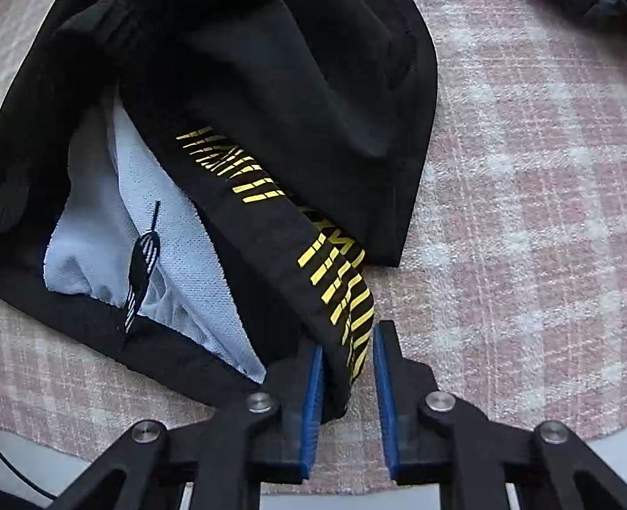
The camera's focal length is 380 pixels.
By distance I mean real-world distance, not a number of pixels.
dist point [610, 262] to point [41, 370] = 0.353 metres
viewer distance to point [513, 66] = 0.165 metres
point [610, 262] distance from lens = 0.148 metres
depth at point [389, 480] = 0.158 metres
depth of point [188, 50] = 0.138 metres
